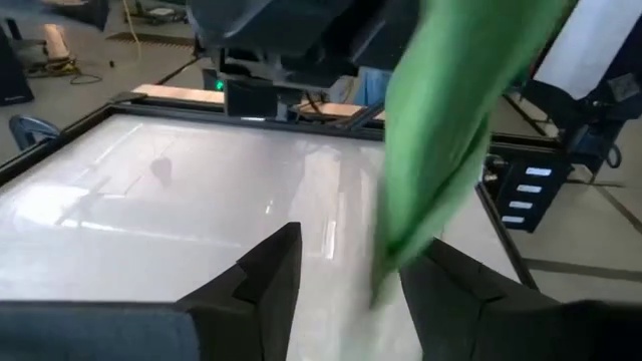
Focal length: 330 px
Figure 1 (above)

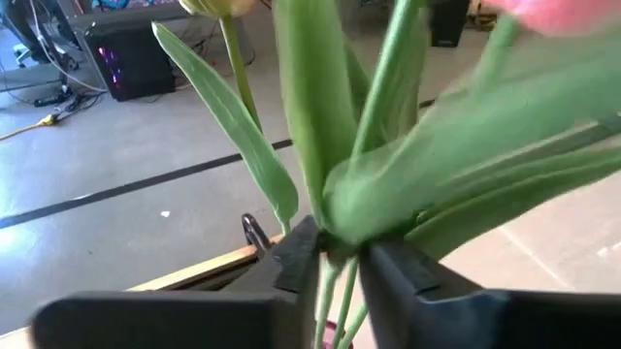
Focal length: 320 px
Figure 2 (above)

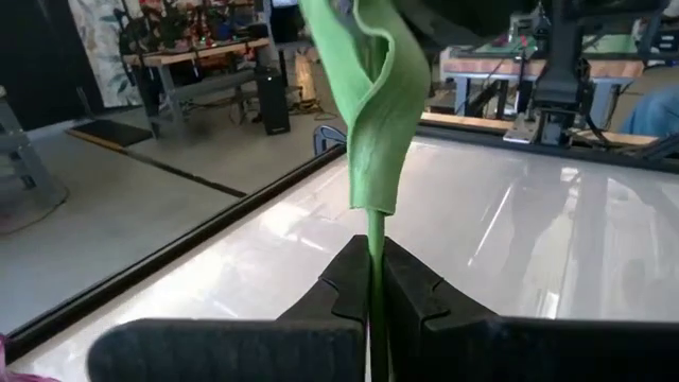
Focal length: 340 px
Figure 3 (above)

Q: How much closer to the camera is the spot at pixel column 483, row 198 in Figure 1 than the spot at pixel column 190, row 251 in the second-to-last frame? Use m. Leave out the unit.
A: 0.857
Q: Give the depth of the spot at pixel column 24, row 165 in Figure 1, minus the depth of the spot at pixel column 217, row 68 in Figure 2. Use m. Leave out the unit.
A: -2.328
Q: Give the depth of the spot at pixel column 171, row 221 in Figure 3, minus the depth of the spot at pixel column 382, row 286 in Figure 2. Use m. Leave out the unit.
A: 2.123
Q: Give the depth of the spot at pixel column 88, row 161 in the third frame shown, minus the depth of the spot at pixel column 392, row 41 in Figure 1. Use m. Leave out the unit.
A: 3.151
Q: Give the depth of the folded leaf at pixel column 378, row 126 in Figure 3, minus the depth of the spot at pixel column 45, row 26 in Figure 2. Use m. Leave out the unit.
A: -2.509
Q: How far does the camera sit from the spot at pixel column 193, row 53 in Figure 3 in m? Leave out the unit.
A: 3.146
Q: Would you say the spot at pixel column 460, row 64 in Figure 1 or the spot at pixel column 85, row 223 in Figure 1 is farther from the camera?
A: spot at pixel column 85, row 223 in Figure 1
